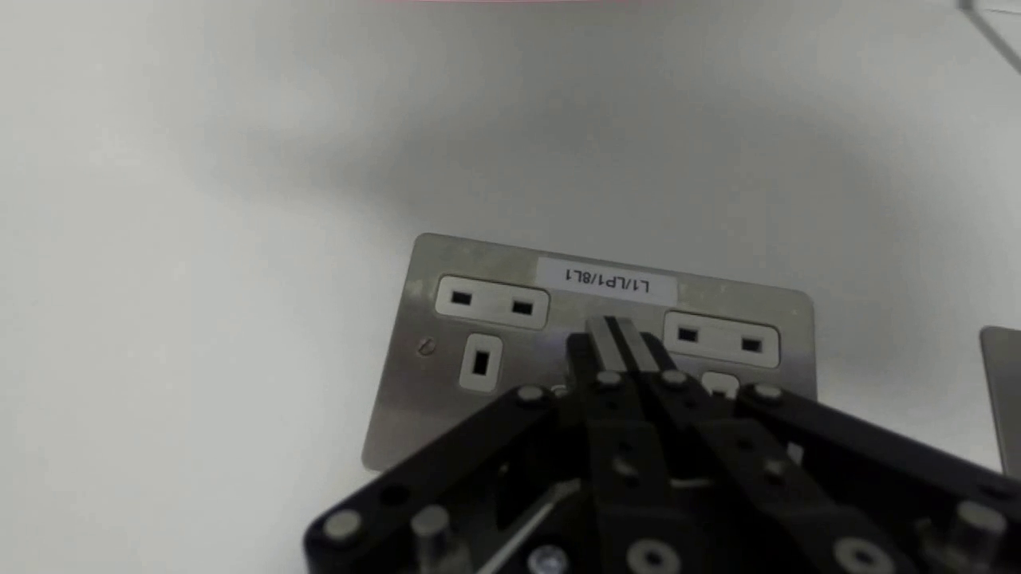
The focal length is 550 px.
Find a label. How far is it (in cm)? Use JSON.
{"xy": [569, 276], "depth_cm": 19.9}
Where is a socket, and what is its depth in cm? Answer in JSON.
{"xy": [699, 336], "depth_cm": 19.1}
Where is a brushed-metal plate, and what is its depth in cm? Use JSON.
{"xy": [423, 403], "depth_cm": 18.2}
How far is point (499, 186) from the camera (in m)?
0.215
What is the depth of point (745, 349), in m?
0.189
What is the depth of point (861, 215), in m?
0.212
